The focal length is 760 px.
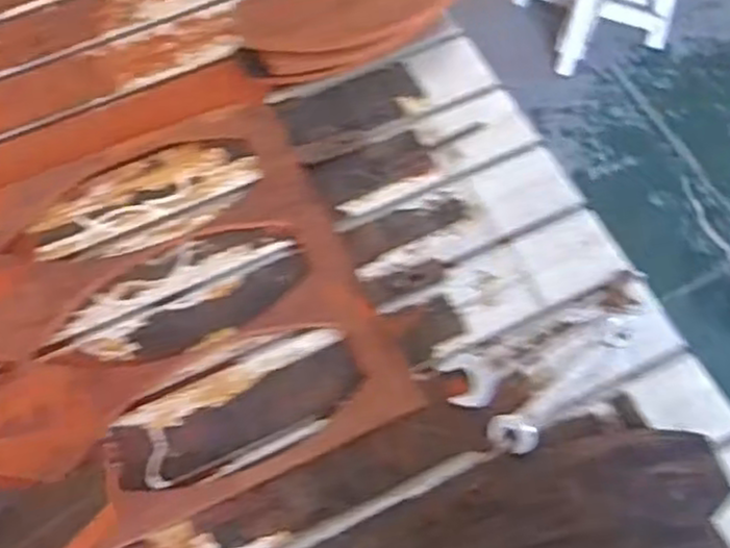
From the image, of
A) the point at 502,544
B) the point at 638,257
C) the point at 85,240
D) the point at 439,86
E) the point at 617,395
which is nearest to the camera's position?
the point at 502,544

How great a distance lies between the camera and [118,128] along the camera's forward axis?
944 mm

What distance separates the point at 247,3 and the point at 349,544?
69.1cm

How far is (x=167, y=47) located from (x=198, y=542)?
63.9cm

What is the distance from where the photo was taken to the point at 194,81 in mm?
973

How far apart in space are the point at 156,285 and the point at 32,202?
19.3cm

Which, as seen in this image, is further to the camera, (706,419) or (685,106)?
(685,106)

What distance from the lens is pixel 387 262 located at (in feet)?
2.850

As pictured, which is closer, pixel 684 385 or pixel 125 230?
pixel 684 385

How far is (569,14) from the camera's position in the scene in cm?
189.9

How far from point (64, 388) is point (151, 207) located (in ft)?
0.774

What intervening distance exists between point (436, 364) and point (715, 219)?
4.026 feet

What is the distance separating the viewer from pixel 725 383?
5.239 ft

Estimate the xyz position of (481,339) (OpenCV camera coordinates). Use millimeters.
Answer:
(125, 70, 824)

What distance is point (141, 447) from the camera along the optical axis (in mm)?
780

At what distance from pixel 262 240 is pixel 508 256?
0.284m

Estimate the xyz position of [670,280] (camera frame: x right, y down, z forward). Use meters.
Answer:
(0.679, 0.015, 1.710)

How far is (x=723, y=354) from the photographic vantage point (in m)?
1.618

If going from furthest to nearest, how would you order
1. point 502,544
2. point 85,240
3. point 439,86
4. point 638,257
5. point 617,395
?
point 638,257, point 439,86, point 85,240, point 617,395, point 502,544

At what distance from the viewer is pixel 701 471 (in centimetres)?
76.4

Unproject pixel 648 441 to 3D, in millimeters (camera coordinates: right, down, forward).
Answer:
(289, 171, 784)

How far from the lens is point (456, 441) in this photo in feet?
2.555

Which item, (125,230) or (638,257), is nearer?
(125,230)
